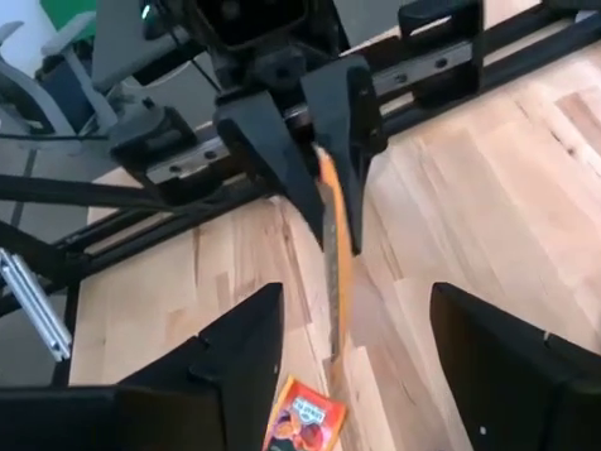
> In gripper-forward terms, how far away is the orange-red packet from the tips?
Something like 18.3 centimeters.
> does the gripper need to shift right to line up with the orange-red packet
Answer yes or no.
No.
